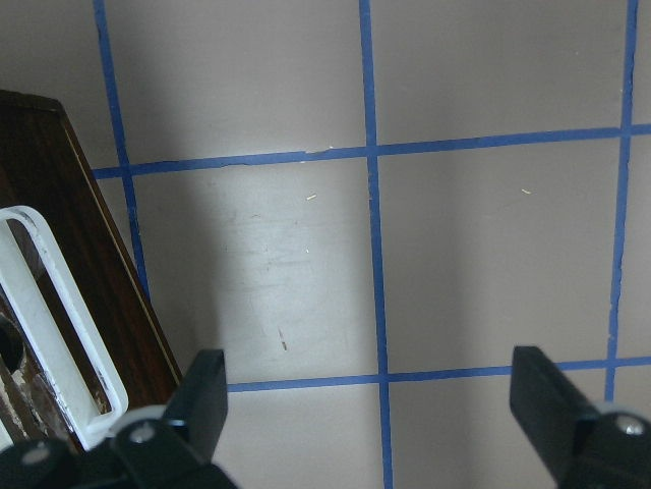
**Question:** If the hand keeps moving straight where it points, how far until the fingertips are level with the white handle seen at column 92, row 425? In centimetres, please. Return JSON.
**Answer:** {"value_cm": 14.7}

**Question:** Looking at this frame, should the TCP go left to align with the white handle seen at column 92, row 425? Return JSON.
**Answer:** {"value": true}

